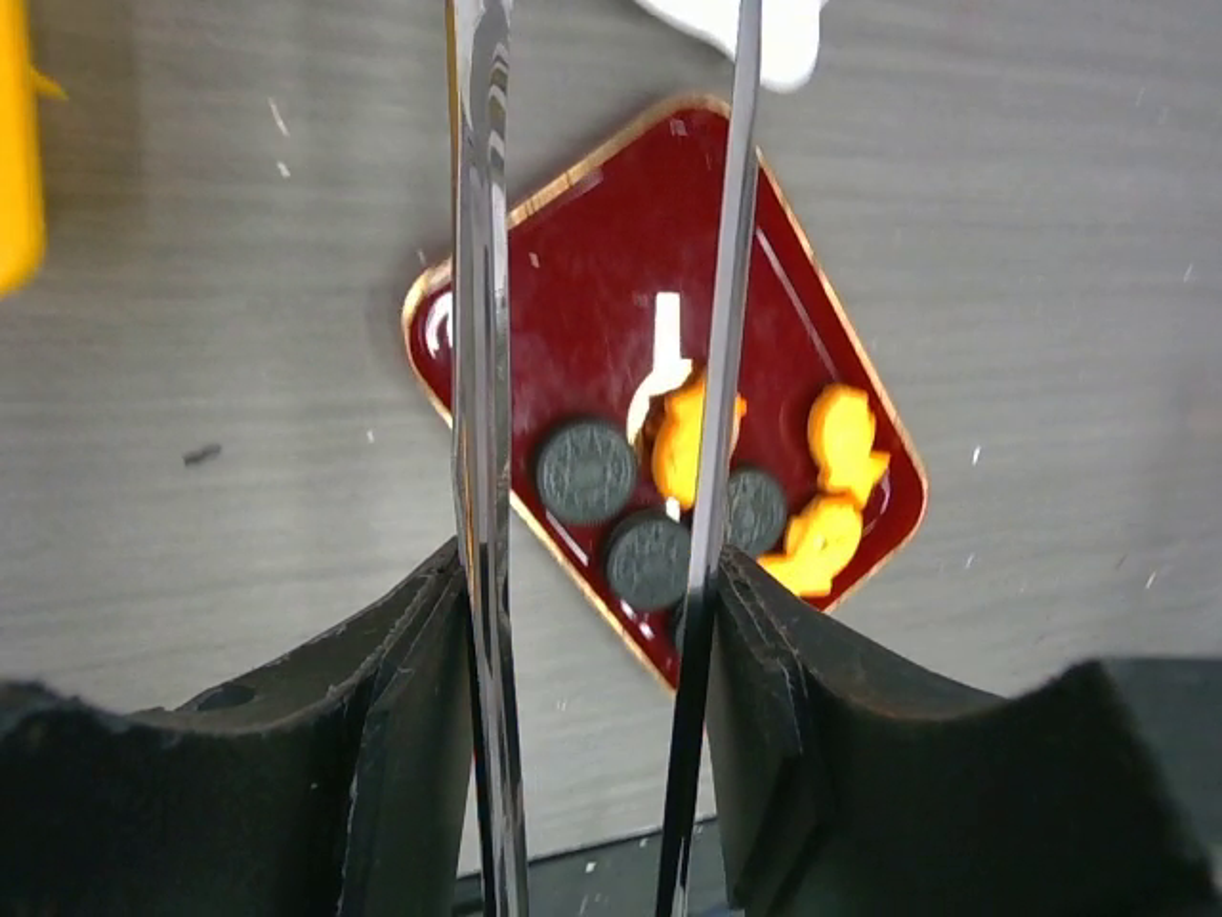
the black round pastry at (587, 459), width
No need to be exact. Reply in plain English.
Close to 2 inches.

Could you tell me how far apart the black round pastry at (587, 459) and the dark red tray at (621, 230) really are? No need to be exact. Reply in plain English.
Roughly 4 inches.

